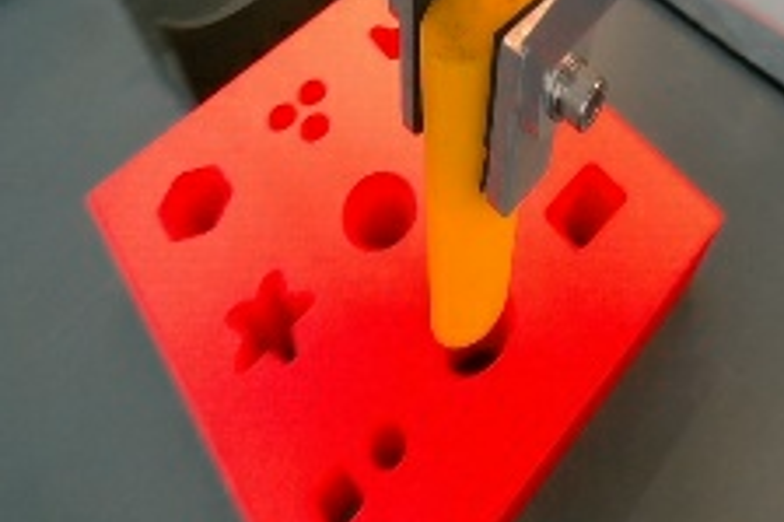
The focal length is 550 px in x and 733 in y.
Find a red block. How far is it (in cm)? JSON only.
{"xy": [267, 243], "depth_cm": 26.4}
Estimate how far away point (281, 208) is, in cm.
27.2
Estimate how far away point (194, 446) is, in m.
0.275
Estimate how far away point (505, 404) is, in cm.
22.8
